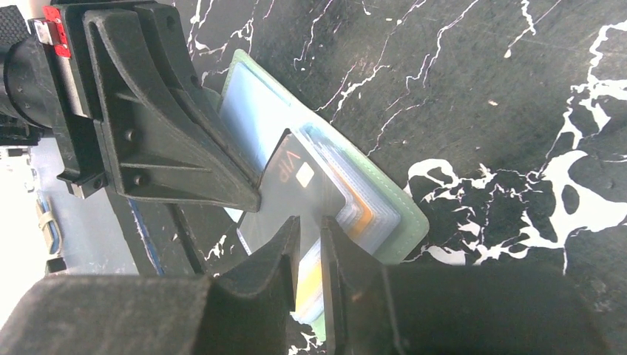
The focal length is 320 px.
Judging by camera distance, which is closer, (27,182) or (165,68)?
(165,68)

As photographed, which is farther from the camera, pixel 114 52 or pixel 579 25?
pixel 114 52

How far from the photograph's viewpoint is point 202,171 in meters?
0.184

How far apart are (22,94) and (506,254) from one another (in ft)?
0.805

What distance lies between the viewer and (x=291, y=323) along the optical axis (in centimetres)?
21.4

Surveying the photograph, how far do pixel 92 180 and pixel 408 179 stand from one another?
0.553 ft

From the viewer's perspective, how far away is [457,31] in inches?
4.97

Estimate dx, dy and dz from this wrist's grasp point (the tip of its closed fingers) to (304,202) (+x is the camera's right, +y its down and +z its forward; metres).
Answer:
(-0.003, -0.008, 0.014)

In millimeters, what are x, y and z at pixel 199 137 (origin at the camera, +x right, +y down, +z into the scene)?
(-62, -24, 173)

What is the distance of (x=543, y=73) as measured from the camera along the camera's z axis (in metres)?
0.110

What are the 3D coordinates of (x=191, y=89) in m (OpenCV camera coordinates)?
(-0.070, -0.052, 0.183)

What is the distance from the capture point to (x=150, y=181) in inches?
7.65

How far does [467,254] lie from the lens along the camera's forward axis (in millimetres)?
135

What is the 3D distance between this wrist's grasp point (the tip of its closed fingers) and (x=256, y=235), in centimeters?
6.0

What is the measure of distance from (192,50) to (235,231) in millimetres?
146

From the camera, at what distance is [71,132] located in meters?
0.161

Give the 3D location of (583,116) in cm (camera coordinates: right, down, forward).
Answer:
(8.9, -2.1, 10.5)

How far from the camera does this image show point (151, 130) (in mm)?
174

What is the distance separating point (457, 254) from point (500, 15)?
9.5 cm

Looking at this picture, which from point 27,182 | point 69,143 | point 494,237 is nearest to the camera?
point 494,237

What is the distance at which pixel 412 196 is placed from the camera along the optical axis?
148 millimetres

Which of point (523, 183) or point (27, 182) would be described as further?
point (27, 182)

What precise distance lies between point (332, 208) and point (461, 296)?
0.397ft

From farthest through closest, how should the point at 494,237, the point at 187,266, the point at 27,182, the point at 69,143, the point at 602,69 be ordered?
the point at 27,182
the point at 187,266
the point at 69,143
the point at 494,237
the point at 602,69

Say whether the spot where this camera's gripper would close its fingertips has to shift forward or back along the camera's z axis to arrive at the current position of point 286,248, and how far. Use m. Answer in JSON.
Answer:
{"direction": "back", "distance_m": 0.050}

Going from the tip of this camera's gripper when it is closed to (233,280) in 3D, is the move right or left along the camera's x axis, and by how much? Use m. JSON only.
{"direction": "left", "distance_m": 0.017}

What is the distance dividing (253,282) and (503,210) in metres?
0.102
